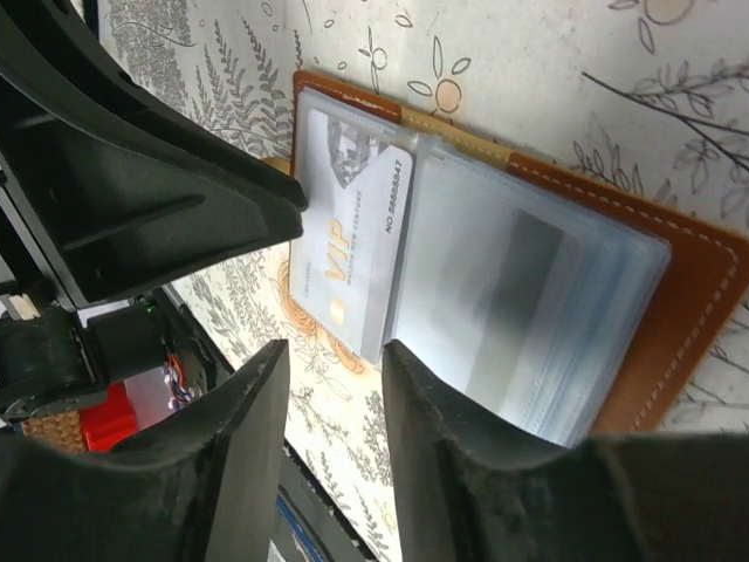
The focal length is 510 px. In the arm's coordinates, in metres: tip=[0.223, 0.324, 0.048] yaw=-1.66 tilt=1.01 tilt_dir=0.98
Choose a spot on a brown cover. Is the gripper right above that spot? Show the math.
Brown cover: at (716, 260)
Where the gripper would land: (416, 316)
Error right in the picture ~ 0.072 m
Error up in the picture ~ 0.043 m
Picture right, in the arm's axes = (cos(yaw), sin(yaw)) = (cos(-1.66), sin(-1.66)) = (-0.089, -0.996)
Picture up, in the arm's axes = (-sin(yaw), cos(yaw)) = (0.996, -0.089)
Move = error right * picture right + error up * picture up = 0.072 * (-0.089, -0.996) + 0.043 * (0.996, -0.089) = (0.036, -0.076) m
New position = tip + move = (0.223, 0.324) + (0.036, -0.076) = (0.259, 0.248) m
Length of the move = sqrt(0.036**2 + (-0.076)**2) = 0.084 m
Lined up (within 0.02 m)? 0.084 >= 0.02, so no
